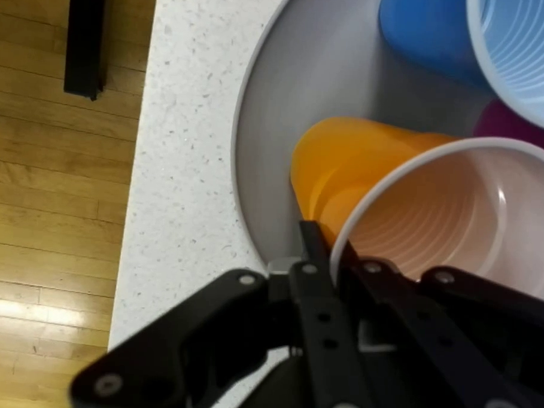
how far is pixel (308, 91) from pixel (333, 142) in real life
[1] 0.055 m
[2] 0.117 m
1

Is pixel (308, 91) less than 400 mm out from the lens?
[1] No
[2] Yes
2

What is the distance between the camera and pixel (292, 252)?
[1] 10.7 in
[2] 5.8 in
1

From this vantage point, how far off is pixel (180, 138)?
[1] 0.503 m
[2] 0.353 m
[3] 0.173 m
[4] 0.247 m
4

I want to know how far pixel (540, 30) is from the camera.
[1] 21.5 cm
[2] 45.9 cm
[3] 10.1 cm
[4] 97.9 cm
1

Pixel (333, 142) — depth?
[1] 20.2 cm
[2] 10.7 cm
1

